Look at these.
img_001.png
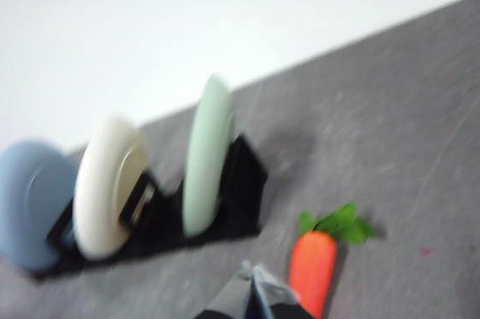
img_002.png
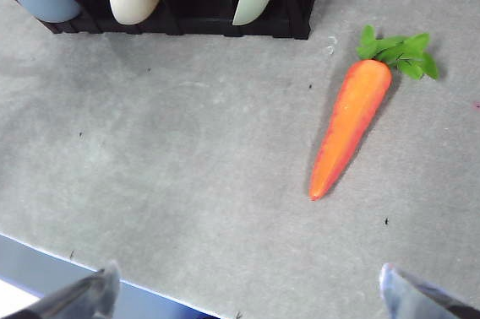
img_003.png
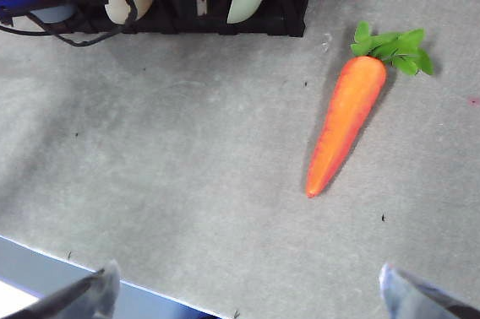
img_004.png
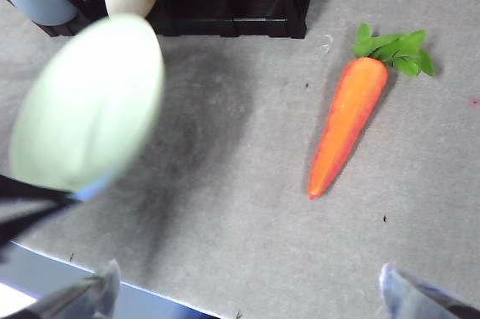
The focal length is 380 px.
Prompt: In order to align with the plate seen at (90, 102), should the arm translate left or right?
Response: Left.

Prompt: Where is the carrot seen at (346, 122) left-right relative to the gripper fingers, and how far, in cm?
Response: Right: 8.5 cm.

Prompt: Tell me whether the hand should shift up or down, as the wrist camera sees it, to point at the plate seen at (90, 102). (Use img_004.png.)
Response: Up.

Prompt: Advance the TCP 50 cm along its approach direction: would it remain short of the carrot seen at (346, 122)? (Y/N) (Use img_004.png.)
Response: N.

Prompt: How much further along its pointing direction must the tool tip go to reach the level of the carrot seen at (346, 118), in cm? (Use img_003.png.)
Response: 23.8 cm.

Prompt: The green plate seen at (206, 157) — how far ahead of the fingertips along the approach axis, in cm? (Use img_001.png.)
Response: 24.9 cm.

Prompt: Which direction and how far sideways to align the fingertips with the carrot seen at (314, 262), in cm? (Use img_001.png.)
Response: Right: 5.7 cm.

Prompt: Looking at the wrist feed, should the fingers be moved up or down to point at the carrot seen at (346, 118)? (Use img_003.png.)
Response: Up.

